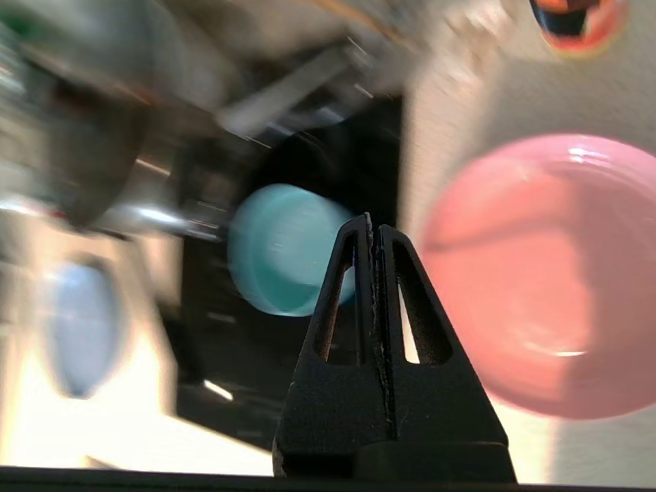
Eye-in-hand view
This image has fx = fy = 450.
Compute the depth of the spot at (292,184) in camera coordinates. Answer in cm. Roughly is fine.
42 cm.
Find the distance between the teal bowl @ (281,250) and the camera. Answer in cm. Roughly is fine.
43 cm.
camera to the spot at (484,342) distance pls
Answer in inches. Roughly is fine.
13 in.
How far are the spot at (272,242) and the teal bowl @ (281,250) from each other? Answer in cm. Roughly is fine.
1 cm.
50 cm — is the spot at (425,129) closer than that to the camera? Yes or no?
Yes.
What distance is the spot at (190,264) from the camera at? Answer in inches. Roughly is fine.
20 in.
